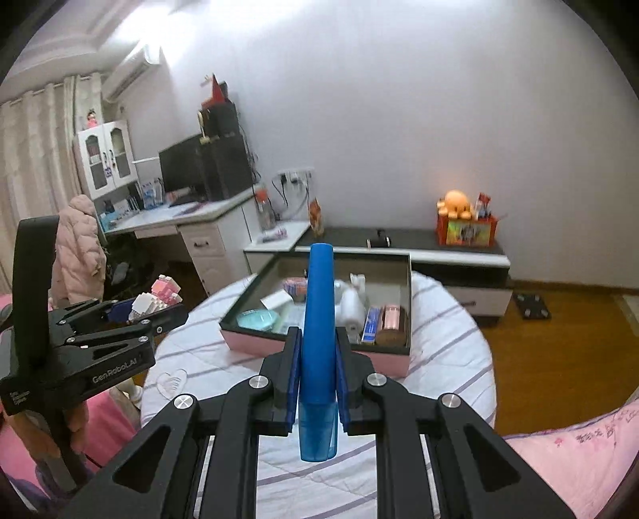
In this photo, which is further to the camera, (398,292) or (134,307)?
(398,292)

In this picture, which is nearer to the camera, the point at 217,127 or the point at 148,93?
the point at 217,127

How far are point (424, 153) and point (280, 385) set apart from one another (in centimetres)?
141.4

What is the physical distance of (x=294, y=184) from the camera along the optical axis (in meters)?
1.471

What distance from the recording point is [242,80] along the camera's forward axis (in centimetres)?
115.9

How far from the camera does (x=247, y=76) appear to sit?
3.747ft

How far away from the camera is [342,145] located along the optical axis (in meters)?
1.264

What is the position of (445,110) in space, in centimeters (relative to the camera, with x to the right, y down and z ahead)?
(69.6, -87.1, 96.5)

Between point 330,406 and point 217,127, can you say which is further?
point 217,127

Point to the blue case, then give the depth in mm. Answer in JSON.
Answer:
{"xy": [318, 319], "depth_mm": 114}

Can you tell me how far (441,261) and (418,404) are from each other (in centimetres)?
115.0

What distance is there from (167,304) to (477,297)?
131.0 centimetres

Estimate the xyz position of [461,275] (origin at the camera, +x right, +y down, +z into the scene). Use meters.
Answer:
(0.743, 0.010, 1.091)

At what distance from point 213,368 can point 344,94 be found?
54.96 inches

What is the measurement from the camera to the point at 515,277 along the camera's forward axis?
1.296m

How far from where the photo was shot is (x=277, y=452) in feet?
0.737

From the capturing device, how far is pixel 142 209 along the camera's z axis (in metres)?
1.997

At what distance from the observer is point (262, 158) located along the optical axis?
4.725 feet
